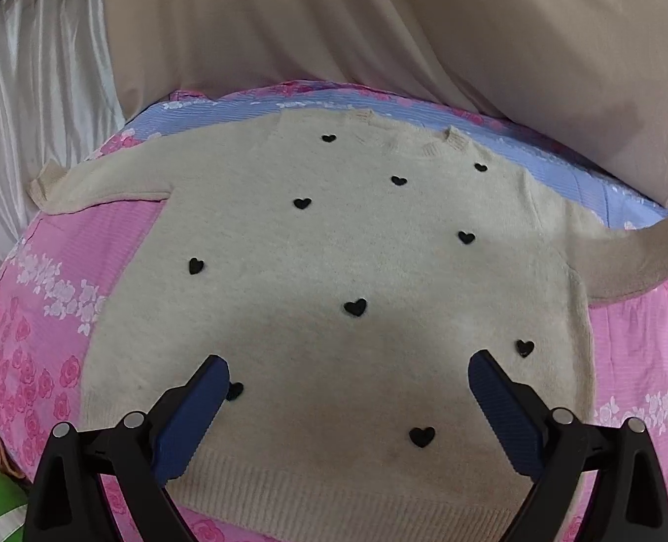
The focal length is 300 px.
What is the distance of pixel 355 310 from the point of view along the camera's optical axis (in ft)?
0.844

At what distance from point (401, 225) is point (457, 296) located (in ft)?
0.315

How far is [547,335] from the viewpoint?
9.39 inches

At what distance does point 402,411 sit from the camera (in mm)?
210

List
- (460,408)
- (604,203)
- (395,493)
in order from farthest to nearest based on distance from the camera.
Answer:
(604,203) → (460,408) → (395,493)

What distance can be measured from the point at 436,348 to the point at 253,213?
0.757ft

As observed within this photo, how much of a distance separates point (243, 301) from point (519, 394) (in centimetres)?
23.1

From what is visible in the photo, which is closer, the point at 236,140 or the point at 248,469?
the point at 248,469

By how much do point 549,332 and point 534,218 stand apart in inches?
6.15

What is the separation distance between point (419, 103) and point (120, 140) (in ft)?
1.986

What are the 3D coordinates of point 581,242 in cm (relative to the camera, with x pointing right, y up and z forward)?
(31.4, 3.6, 29.1)

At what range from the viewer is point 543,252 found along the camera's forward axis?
0.294 metres

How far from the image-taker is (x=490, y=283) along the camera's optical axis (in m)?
0.273

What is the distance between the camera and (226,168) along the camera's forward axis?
0.367 meters

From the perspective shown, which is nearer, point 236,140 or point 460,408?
point 460,408

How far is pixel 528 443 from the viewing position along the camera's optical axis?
0.200 feet

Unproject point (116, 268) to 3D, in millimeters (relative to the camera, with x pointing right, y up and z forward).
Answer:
(-249, 2, 282)

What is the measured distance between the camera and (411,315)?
0.837 ft

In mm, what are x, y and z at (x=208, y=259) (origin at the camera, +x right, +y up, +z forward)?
(-125, 11, 285)

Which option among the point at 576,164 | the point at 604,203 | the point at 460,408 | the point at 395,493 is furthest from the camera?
the point at 576,164

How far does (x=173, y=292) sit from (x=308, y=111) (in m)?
0.330

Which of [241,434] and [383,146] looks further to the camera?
[383,146]

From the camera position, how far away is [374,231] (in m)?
0.308
